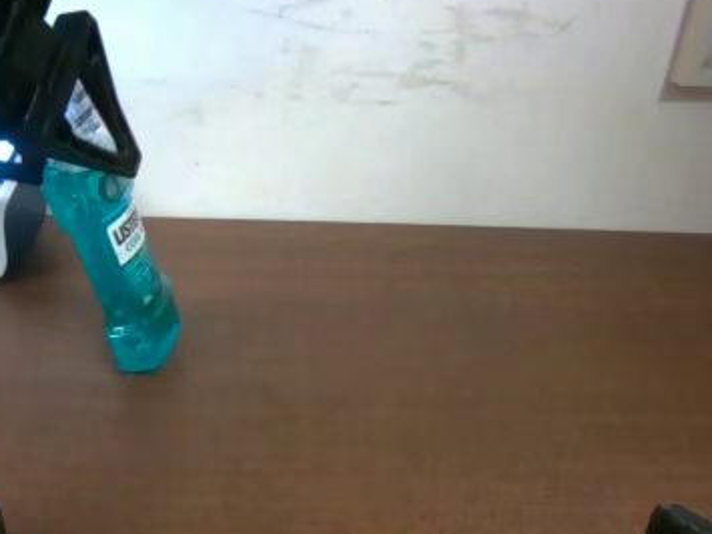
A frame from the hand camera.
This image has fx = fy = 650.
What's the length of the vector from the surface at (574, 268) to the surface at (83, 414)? 41.8 centimeters
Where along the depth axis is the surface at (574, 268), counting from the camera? 58.0 centimeters
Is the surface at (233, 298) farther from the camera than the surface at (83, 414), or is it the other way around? the surface at (233, 298)
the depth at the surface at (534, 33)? 56.6 centimeters
